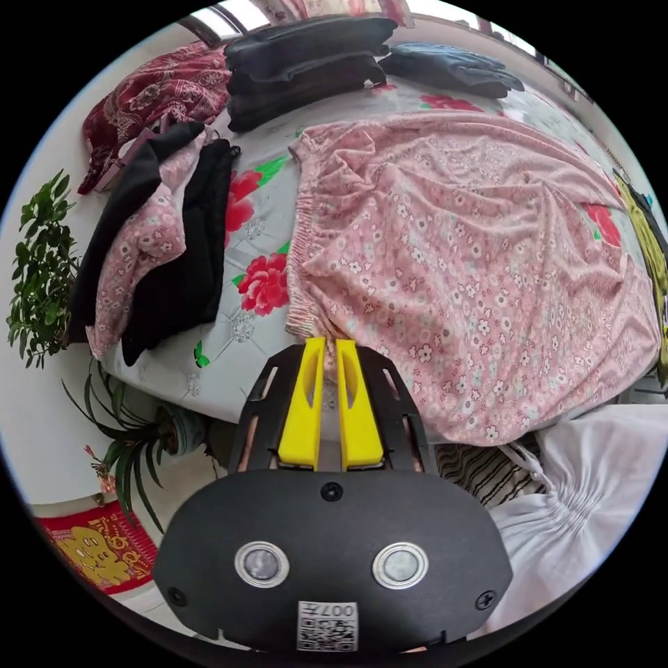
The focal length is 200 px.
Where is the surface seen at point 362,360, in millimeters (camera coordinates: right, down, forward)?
(13, 11, 103)

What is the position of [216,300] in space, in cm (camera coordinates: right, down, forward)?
(-14.8, -4.7, 20.8)

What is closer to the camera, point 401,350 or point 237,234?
point 401,350

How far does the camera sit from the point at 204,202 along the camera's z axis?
0.622 feet

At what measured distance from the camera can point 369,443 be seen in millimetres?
65

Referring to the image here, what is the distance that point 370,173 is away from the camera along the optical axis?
0.160 m

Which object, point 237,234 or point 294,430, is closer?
point 294,430

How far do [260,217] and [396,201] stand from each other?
6.62 inches

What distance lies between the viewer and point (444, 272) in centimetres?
16.0

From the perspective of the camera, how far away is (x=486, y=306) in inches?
6.06

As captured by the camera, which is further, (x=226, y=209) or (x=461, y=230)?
(x=226, y=209)

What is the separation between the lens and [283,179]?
0.212 meters

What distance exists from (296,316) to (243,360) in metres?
0.083

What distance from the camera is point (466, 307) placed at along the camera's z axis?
0.156 m

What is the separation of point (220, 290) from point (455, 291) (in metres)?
0.260

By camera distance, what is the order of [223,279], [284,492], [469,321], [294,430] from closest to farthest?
[284,492], [294,430], [469,321], [223,279]

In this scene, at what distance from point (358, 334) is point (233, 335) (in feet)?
0.461

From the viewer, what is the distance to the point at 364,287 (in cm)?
16.1

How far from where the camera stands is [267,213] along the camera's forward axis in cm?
21.2

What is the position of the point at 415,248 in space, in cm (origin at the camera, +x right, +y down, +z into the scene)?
(6.9, -8.2, 15.7)

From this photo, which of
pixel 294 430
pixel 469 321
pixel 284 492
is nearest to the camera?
pixel 284 492

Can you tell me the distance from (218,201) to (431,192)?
0.277 metres

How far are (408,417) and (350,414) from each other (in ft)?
0.081
